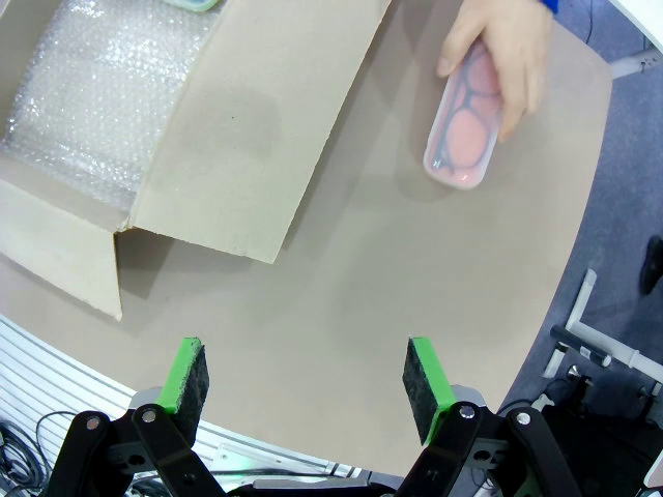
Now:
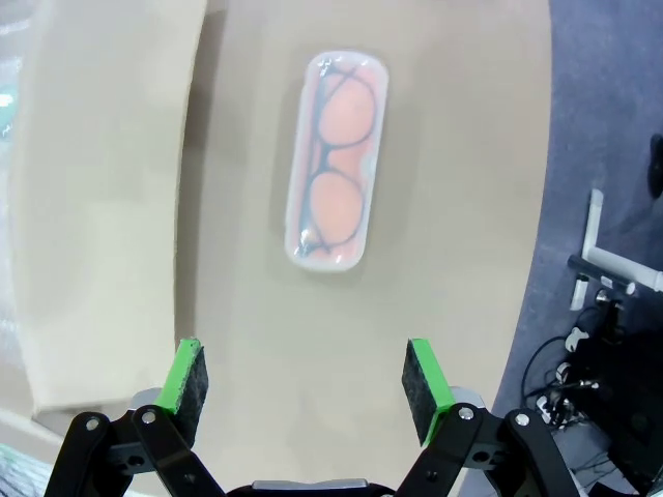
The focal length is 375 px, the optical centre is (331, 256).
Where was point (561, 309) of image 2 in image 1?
[535, 373]
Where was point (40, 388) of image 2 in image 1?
[145, 205]
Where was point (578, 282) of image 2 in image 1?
[556, 351]
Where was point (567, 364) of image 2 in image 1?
hidden
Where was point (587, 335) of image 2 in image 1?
[553, 404]
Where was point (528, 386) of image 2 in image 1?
hidden
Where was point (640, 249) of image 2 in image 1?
[618, 336]
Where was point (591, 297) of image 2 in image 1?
[563, 369]
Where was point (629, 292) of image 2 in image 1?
[605, 364]
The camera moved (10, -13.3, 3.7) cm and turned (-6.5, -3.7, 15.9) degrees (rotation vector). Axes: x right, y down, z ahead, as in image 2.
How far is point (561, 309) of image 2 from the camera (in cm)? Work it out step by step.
Same point in image 1: (535, 373)
Lens distortion: too large to triangulate
Depth by eye ~ 123.5 cm
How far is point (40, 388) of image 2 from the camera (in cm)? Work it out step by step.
Same point in image 1: (145, 205)
Lens distortion: too large to triangulate
Depth by eye ~ 21.8 cm
